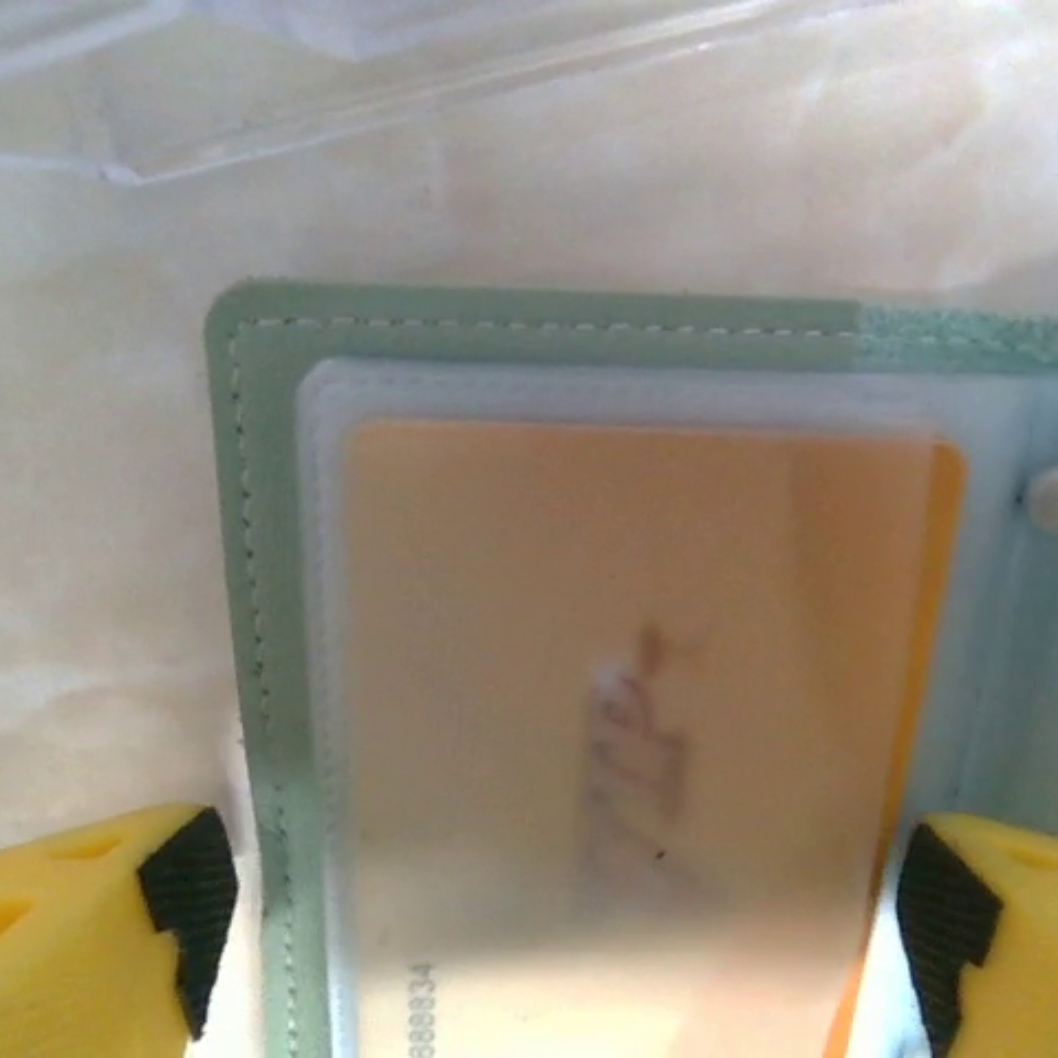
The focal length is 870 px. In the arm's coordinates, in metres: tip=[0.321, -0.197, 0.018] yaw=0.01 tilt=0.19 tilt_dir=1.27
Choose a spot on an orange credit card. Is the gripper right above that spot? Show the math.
Orange credit card: at (591, 662)
Going straight down, the gripper lands at: (562, 841)
Offset right in the picture ≈ 0.003 m
Offset up in the picture ≈ 0.022 m
Picture right, in the arm's axes = (cos(yaw), sin(yaw)) = (cos(0.01), sin(0.01)) = (1.000, 0.010)
Picture up, in the arm's axes = (-sin(yaw), cos(yaw)) = (-0.010, 1.000)
Move = offset right × picture right + offset up × picture up = 0.003 × (1.000, 0.010) + 0.022 × (-0.010, 1.000) = (0.003, 0.022) m
Goal = tip + move = (0.321, -0.197) + (0.003, 0.022) = (0.324, -0.175) m
Length of the move = √(0.003² + 0.022²) = 0.022 m
Lined up (within 0.02 m)? 0.022 ≥ 0.02, so no
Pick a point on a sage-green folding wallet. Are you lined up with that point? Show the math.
Sage-green folding wallet: at (527, 329)
Going straight down, the gripper lands at: (562, 841)
Offset right in the picture ≈ -0.003 m
Offset up in the picture ≈ 0.055 m
Picture right, in the arm's axes = (cos(yaw), sin(yaw)) = (cos(0.01), sin(0.01)) = (1.000, 0.010)
Picture up, in the arm's axes = (-sin(yaw), cos(yaw)) = (-0.010, 1.000)
Move = offset right × picture right + offset up × picture up = -0.003 × (1.000, 0.010) + 0.055 × (-0.010, 1.000) = (-0.004, 0.055) m
Goal = tip + move = (0.321, -0.197) + (-0.004, 0.055) = (0.317, -0.142) m
Length of the move = √((-0.004)² + 0.055²) = 0.055 m
Lined up (within 0.02 m)? 0.055 ≥ 0.02, so no
